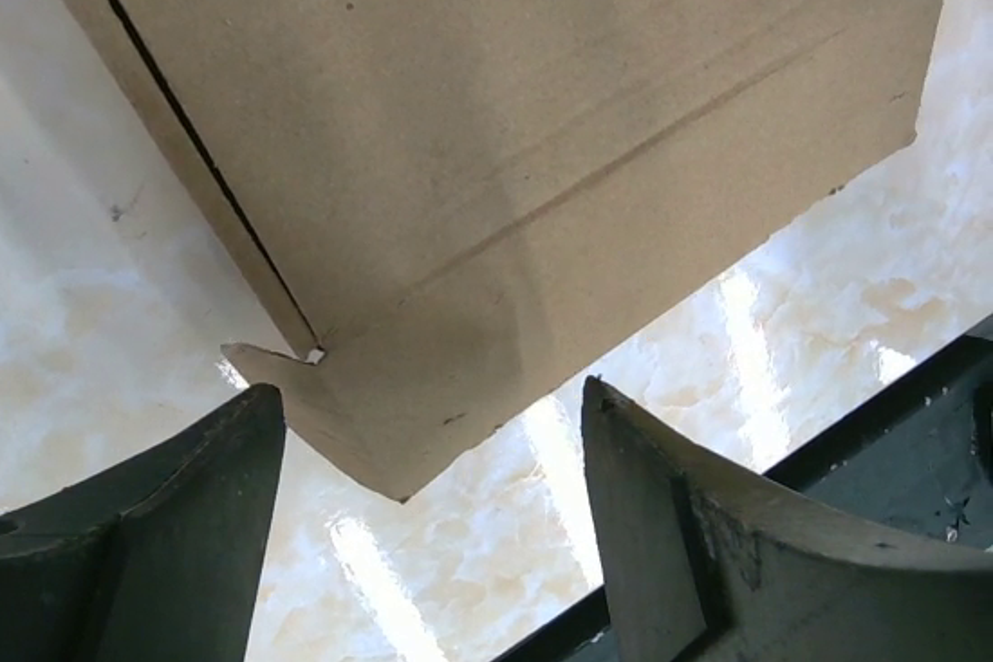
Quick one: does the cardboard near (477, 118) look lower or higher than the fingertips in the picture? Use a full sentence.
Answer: In the picture, the cardboard near (477, 118) appears higher than the fingertips.
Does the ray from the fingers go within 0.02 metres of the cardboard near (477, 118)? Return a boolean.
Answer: False
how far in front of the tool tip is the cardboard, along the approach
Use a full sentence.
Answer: The fingertips would draw even with the cardboard after a forward move of 0.029 metres.
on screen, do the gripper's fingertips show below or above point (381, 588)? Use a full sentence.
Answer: The gripper's fingertips appear above point (381, 588) in the picture.
